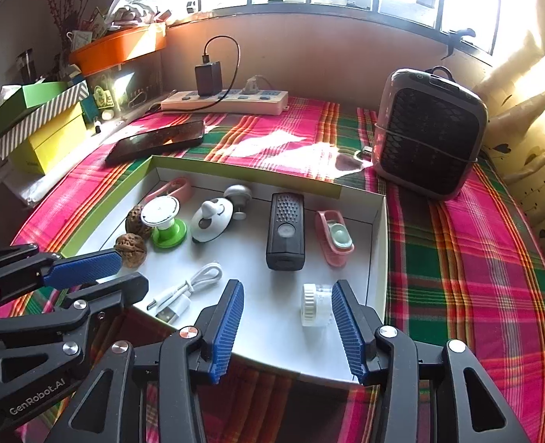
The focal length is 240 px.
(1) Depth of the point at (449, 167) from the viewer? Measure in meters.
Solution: 0.190 meters.
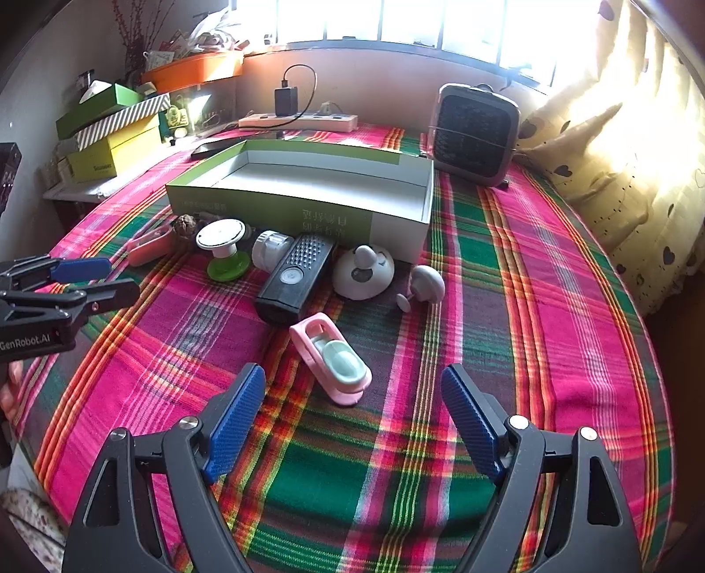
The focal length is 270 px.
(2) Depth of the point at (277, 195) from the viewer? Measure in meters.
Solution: 0.179 meters.
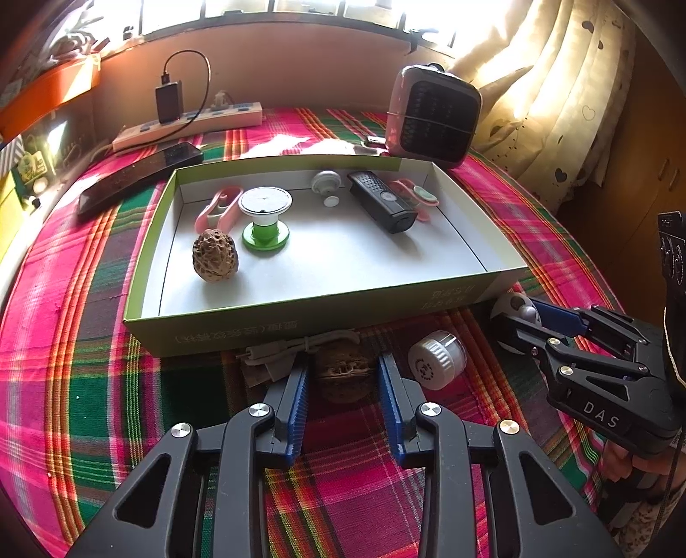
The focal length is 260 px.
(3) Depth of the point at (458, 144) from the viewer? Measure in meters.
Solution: 0.276 meters.
